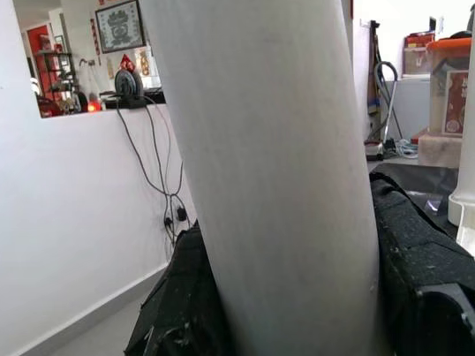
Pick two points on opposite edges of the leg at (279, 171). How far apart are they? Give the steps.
Physical size: about 3.2 cm
Edges: (190, 186), (365, 157)
Apparent size = sqrt((365 - 190)^2 + (186 - 157)^2) = 177 px
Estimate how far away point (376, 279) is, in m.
0.07
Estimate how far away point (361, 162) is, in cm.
6.4
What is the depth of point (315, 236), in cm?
5.8
